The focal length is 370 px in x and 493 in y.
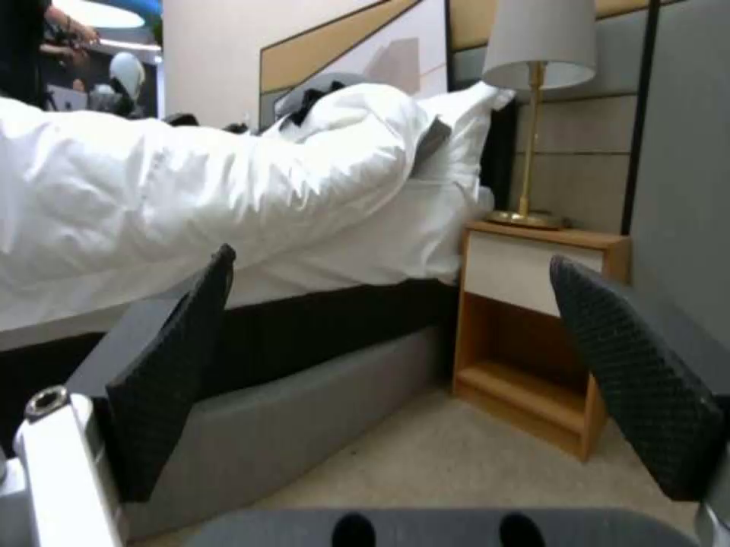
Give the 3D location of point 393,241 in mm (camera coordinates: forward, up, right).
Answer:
(901, 58, 69)

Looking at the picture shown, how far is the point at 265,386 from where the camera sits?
2.322 feet

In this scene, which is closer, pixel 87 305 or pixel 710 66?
pixel 87 305

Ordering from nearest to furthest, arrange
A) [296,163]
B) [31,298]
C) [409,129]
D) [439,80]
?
[31,298]
[296,163]
[409,129]
[439,80]

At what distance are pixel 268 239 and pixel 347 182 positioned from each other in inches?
7.41

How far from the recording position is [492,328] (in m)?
1.25

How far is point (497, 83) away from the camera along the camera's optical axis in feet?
3.67

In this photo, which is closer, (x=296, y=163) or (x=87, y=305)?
(x=87, y=305)

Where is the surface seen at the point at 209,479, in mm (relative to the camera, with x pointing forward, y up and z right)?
(631, -263, -265)

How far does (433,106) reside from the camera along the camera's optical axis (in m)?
1.28

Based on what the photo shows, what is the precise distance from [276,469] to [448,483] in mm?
346

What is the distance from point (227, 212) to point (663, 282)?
109.9cm

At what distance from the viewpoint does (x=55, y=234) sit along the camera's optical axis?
44.1 cm

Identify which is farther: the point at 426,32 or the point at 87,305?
the point at 426,32

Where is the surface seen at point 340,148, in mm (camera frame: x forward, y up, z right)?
(759, 192, -50)

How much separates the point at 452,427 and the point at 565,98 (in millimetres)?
807

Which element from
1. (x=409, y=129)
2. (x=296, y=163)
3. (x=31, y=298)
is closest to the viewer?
(x=31, y=298)

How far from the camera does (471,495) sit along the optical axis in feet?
2.41

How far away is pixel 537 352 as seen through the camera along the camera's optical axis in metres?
1.20

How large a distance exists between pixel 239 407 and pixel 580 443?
0.79m

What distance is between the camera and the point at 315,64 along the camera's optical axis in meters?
1.87

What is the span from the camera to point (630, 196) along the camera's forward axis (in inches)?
40.24

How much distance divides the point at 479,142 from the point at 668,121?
482mm
